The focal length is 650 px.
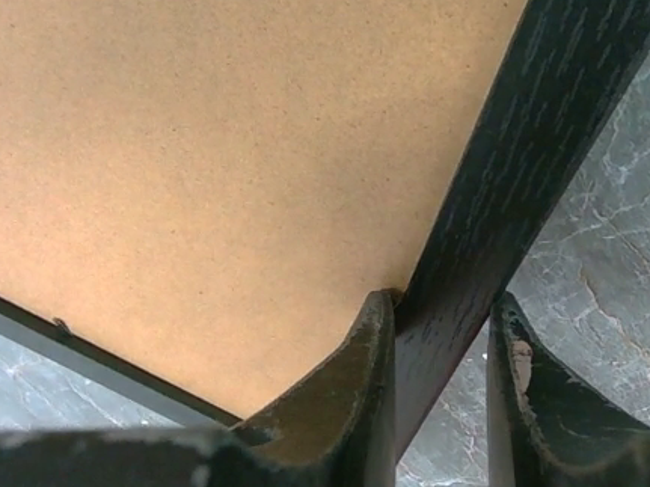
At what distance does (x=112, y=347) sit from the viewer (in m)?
0.238

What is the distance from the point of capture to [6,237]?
21.6 centimetres

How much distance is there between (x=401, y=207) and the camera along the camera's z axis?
135 millimetres

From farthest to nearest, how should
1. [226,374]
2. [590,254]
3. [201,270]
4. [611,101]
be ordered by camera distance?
[226,374]
[201,270]
[590,254]
[611,101]

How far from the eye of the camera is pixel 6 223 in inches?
8.29

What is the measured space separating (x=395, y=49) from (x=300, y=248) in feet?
0.196

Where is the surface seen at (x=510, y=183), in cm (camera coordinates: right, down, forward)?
(3.4, -1.1, 11.4)

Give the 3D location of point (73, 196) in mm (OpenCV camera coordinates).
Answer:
(-64, -12, 185)

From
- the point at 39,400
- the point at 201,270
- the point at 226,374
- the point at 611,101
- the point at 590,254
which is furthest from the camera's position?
the point at 39,400

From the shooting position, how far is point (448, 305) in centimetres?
12.6

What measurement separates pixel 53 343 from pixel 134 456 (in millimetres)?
225

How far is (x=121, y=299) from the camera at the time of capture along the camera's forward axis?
0.696 ft

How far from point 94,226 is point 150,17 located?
0.248ft

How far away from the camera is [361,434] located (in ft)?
0.238

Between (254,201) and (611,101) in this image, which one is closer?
(611,101)

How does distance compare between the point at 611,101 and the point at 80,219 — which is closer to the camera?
the point at 611,101

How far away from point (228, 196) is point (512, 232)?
0.222 ft

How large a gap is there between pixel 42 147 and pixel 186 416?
10.9 cm

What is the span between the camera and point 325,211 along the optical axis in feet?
0.479

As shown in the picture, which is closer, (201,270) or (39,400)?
(201,270)

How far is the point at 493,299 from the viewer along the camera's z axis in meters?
0.134

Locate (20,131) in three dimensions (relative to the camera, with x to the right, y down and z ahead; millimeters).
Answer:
(-73, -28, 175)

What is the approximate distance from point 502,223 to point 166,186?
0.273 feet
